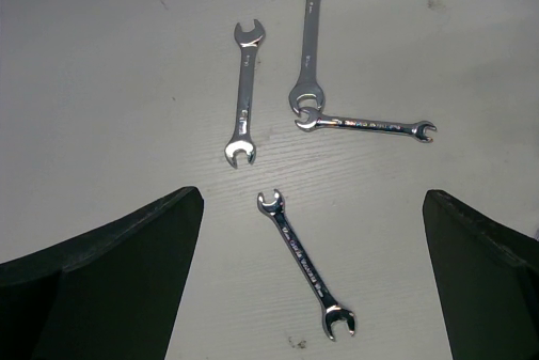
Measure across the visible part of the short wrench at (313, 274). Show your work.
Physical size ~ 12.1 cm
Endpoints: (274, 201), (338, 320)
Size in pixels = sqrt((338 - 274)**2 + (320 - 201)**2) = 135 px
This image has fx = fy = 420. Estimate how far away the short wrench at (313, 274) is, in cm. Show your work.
Distance from the camera = focal length * physical size / size in pixels = 420 * 12.1 / 135 = 37.6 cm
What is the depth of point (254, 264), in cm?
38.2
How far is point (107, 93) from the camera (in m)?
0.438
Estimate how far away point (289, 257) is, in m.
0.381
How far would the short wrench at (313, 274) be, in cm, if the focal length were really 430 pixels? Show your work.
Distance from the camera = focal length * physical size / size in pixels = 430 * 12.1 / 135 = 38.5 cm
